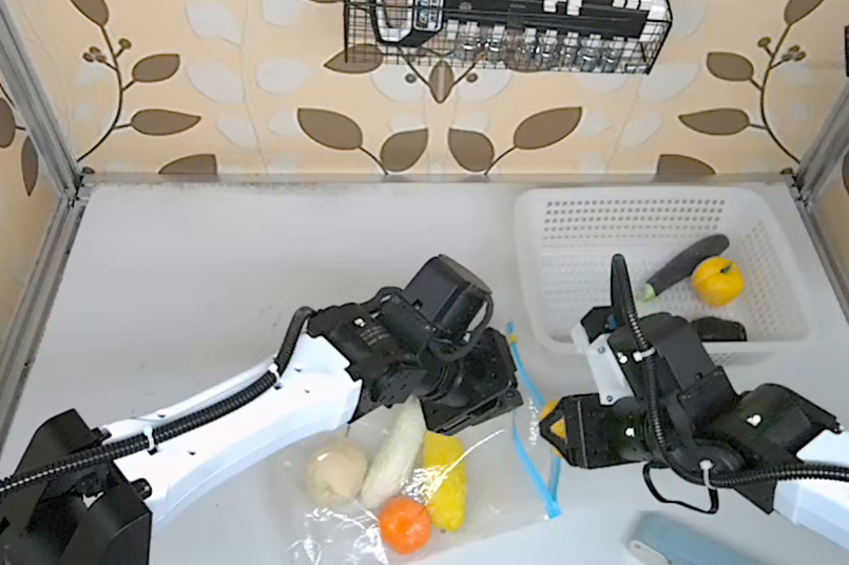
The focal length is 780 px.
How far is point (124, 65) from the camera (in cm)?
110.6
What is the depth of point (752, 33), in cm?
105.9
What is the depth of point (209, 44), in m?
1.080
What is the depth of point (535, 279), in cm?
109.2
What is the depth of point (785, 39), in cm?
107.1
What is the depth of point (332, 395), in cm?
55.0
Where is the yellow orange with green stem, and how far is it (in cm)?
(718, 281), 102.8 cm
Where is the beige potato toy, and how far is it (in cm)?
(339, 474), 87.1 cm
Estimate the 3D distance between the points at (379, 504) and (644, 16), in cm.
61.3
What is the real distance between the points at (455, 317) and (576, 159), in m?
0.673
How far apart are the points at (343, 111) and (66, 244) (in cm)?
46.2
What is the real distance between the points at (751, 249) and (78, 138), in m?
1.009
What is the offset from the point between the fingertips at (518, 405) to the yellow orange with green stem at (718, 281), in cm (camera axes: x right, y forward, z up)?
30.3, 23.0, 12.0
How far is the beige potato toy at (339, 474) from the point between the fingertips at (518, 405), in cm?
22.3
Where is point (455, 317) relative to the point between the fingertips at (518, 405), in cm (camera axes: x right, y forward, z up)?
-7.8, -15.4, 10.2
